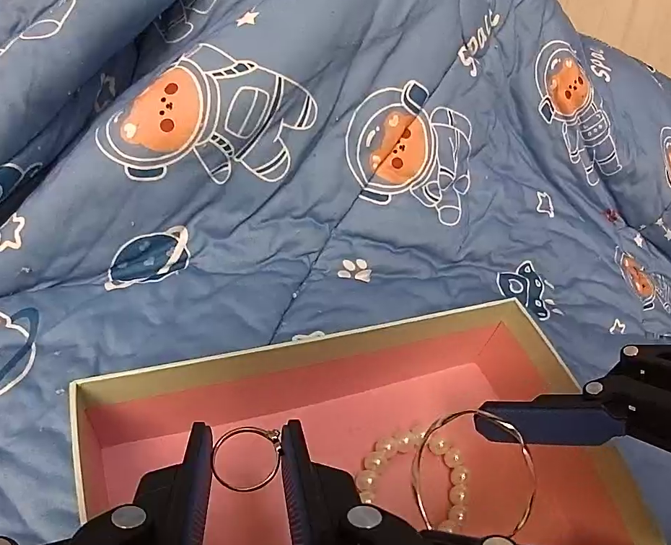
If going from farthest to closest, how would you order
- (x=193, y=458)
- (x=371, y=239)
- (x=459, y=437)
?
1. (x=371, y=239)
2. (x=459, y=437)
3. (x=193, y=458)

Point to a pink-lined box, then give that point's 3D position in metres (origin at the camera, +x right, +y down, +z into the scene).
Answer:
(136, 385), at (-0.066, 0.038, 0.134)

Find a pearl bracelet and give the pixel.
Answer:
(453, 461)

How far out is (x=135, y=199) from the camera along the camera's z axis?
0.682 feet

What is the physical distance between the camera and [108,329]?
190 millimetres

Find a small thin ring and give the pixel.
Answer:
(246, 486)

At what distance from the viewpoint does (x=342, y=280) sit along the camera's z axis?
0.850ft

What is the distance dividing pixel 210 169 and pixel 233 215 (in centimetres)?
3.3

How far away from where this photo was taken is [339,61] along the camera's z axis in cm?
23.4

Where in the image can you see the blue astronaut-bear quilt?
[251, 159]

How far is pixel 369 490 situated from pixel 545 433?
0.245ft

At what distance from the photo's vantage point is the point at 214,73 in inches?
8.04

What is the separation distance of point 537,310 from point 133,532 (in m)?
0.29

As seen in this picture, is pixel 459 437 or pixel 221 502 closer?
pixel 221 502

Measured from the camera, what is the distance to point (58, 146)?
202 millimetres

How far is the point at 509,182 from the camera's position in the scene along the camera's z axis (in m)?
0.33

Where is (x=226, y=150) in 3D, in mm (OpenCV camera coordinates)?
(-55, -65, 222)

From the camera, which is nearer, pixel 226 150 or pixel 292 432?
pixel 292 432

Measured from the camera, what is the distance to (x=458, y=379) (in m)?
0.23

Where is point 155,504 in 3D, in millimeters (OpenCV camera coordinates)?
(-36, 49, 78)

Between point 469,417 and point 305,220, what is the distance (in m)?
0.15
